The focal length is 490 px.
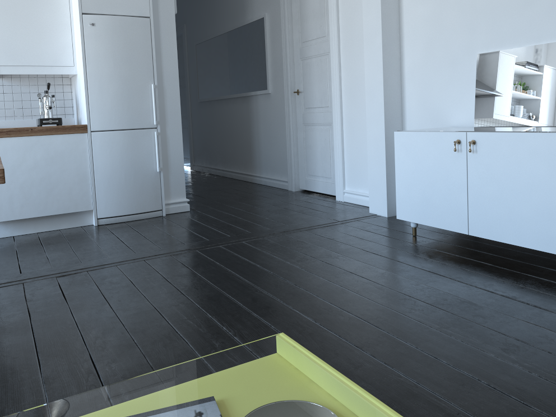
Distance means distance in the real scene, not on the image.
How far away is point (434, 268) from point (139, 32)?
3151mm

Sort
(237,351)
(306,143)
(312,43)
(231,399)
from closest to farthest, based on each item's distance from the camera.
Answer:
(312,43), (306,143), (237,351), (231,399)

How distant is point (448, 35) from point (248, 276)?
90.0 inches

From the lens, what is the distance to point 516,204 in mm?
2668

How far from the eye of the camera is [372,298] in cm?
240

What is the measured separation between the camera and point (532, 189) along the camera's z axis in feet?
8.44

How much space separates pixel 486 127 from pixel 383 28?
113cm

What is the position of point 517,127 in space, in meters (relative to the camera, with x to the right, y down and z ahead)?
(1.66, -0.56, 3.39)

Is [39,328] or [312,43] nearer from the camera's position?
[39,328]

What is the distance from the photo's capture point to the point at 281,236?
363 cm

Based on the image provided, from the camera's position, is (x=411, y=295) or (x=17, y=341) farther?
(x=411, y=295)

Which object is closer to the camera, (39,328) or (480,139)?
(39,328)

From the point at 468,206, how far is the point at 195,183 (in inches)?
174

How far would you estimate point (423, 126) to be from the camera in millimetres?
3871

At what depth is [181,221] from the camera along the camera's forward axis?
14.2 feet

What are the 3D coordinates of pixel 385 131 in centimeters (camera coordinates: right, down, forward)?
(88, -62, 398)

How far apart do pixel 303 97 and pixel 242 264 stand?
288 centimetres

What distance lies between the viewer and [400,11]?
388 cm

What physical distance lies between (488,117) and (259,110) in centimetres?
338

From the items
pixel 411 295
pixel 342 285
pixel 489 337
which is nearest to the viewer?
pixel 489 337

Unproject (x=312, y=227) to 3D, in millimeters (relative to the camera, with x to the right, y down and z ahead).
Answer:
(266, 146, 3857)

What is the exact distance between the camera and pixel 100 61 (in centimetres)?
409

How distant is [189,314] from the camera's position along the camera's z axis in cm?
231
